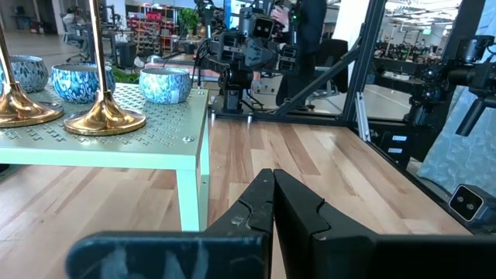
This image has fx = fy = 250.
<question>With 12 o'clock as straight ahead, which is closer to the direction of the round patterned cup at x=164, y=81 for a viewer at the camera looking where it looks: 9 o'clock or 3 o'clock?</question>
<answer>9 o'clock.</answer>
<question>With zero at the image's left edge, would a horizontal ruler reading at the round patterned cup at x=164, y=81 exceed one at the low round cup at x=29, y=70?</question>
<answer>Yes.</answer>
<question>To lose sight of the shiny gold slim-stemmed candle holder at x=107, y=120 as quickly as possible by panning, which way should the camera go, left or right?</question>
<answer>Right.</answer>
